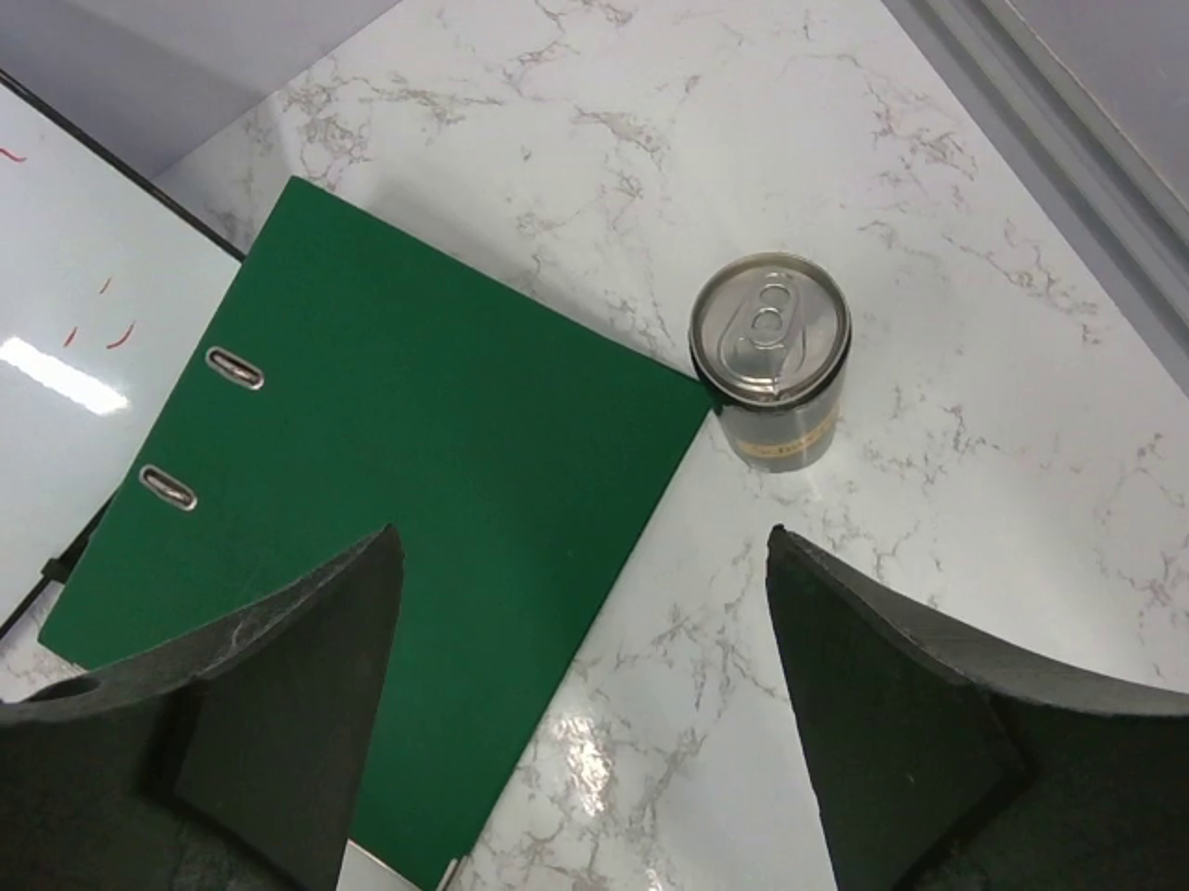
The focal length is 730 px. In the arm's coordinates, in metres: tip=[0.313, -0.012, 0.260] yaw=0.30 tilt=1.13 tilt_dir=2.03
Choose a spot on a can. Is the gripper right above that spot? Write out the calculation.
Can: pixel (770, 320)
Where the gripper would land: (743, 592)
Error right in the picture ~ 0.033 m
Error up in the picture ~ 0.085 m
Picture right, in the arm's axes = (cos(yaw), sin(yaw)) = (cos(0.30), sin(0.30)) = (0.955, 0.296)
Picture up, in the arm's axes = (-sin(yaw), cos(yaw)) = (-0.296, 0.955)
Move = error right * picture right + error up * picture up = 0.033 * (0.955, 0.296) + 0.085 * (-0.296, 0.955) = (0.006, 0.091) m
Goal = tip + move = (0.313, -0.012) + (0.006, 0.091) = (0.319, 0.079) m
Length of the move = sqrt(0.006**2 + 0.091**2) = 0.091 m
Lined up (within 0.02 m)? 0.091 >= 0.02, so no
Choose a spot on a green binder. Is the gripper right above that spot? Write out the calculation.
Green binder: pixel (435, 407)
Where the gripper would land: (743, 592)
Error right in the picture ~ -0.161 m
Error up in the picture ~ 0.104 m
Picture right, in the arm's axes = (cos(yaw), sin(yaw)) = (cos(0.30), sin(0.30)) = (0.955, 0.296)
Picture up, in the arm's axes = (-sin(yaw), cos(yaw)) = (-0.296, 0.955)
Move = error right * picture right + error up * picture up = -0.161 * (0.955, 0.296) + 0.104 * (-0.296, 0.955) = (-0.185, 0.052) m
Goal = tip + move = (0.313, -0.012) + (-0.185, 0.052) = (0.128, 0.040) m
Length of the move = sqrt((-0.185)**2 + 0.052**2) = 0.192 m
Lined up (within 0.02 m)? 0.192 >= 0.02, so no
